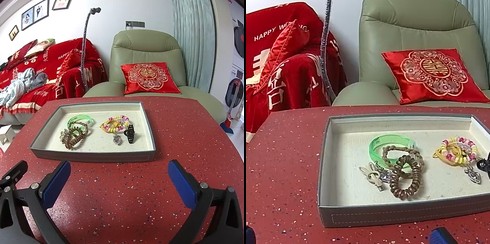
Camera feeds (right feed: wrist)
[INFO] distance camera to the grey tray seen at (423,212): 8.0in
[INFO] true distance the spot at (331,76) to the spot at (305,193): 41.1in
[INFO] the spot at (290,132) depth from viewpoint: 16.1in
[INFO] the spot at (391,61) observed depth: 39.3in
[INFO] point-to-point distance the spot at (261,201)–the grey tray seen at (423,212): 8.1in
[INFO] depth of the spot at (400,203): 7.6in
